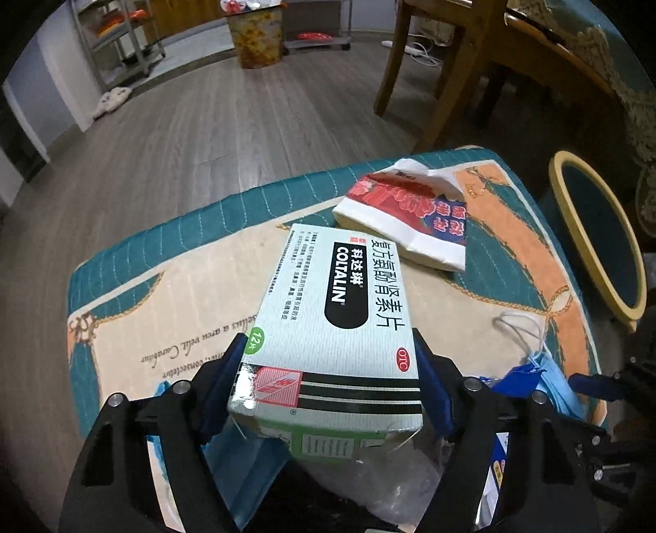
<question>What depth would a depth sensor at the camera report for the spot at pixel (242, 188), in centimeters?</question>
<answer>About 50.0 cm.</answer>
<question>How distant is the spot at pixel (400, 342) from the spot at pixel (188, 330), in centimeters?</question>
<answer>About 14.0 cm.</answer>
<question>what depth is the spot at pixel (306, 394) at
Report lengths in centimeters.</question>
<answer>About 7.8 cm.</answer>
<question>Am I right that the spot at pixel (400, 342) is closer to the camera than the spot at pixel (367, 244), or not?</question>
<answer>Yes.</answer>
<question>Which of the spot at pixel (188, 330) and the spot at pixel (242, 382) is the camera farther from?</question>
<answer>The spot at pixel (188, 330).</answer>
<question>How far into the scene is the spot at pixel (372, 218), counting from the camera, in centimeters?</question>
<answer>About 16.8 cm.</answer>
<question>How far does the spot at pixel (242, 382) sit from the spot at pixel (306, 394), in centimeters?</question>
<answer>About 2.3 cm.</answer>
